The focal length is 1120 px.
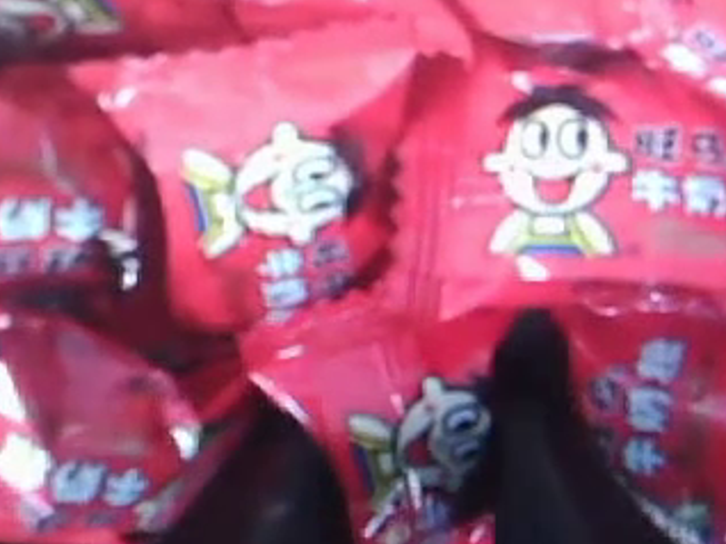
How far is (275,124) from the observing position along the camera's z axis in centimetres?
9.7

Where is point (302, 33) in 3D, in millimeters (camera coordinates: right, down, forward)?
(-5, -20, 93)

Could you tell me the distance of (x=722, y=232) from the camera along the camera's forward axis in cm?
10.1

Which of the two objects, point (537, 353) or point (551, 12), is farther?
point (537, 353)

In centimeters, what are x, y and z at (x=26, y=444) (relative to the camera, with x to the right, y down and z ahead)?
(-3.0, 1.5, 10.5)

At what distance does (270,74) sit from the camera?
0.094 meters

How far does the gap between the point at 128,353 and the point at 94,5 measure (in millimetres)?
34

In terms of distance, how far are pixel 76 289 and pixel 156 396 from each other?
0.013m

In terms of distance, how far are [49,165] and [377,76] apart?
2.9 cm

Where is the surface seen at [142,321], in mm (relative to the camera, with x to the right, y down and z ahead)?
(-21, 5, 111)

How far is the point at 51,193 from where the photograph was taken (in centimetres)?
9.8

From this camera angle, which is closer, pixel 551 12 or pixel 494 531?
pixel 551 12

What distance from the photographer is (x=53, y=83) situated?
0.097 meters

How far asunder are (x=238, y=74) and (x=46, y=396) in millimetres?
35

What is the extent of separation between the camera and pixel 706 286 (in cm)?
10.1

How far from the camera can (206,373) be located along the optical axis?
11.4 centimetres

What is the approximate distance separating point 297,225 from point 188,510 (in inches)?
1.03

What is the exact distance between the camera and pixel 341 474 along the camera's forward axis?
10.6cm

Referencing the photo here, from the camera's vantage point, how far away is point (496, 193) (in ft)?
0.333

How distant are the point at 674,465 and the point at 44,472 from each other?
58 mm
